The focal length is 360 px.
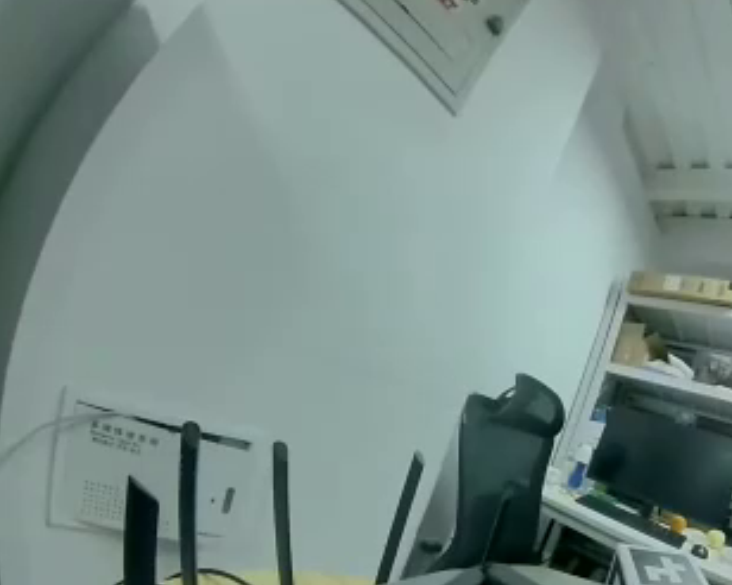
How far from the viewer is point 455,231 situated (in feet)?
2.72

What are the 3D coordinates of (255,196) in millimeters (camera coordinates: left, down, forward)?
(180, -156, 617)

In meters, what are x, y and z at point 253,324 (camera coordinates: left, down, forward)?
(0.188, 0.049, 0.623)

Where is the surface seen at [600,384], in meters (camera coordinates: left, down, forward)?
(-1.215, 0.447, 1.571)

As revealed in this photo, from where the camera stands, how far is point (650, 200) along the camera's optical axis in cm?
199.2

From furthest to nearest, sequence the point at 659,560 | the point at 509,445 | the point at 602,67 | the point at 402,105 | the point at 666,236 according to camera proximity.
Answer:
the point at 666,236
the point at 602,67
the point at 509,445
the point at 402,105
the point at 659,560

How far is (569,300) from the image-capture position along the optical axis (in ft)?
4.94

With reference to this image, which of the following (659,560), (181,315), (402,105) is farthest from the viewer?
(402,105)

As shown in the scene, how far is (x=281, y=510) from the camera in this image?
21.5cm

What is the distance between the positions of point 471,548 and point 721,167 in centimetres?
258.6

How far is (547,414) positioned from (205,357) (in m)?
0.99

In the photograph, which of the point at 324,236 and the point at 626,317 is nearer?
the point at 324,236

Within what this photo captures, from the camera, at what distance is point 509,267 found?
93.3cm

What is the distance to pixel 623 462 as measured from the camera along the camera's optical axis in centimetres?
109.3

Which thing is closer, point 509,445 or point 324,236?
point 324,236

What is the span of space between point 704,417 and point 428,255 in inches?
79.44

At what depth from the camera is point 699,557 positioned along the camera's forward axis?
0.59 meters

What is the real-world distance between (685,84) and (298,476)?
239.3cm

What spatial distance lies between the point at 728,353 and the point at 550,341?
129.6 centimetres

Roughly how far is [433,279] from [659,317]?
65.94 inches

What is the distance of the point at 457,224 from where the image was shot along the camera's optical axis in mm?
832

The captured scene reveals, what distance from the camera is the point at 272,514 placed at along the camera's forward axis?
61.9cm

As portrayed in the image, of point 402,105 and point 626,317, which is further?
point 626,317
